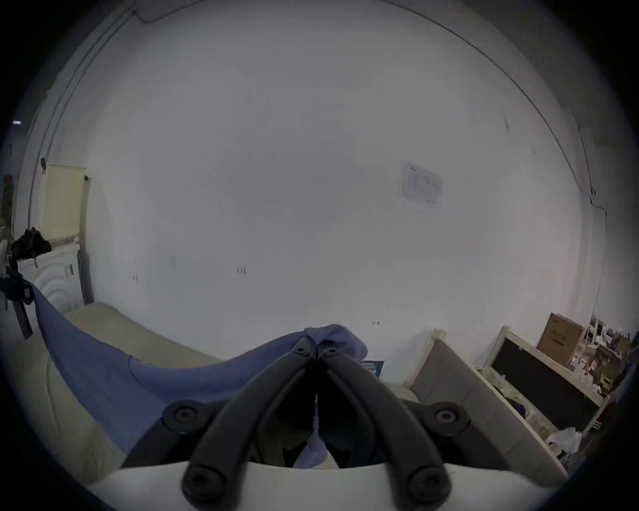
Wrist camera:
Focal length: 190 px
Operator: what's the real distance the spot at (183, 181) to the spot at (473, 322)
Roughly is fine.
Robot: 169 centimeters
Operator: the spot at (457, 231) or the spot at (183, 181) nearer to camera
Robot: The spot at (183, 181)
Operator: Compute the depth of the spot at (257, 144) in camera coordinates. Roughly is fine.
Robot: 64 centimeters
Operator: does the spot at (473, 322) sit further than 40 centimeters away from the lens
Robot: Yes
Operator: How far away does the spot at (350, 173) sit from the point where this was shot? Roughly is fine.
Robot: 68 centimeters
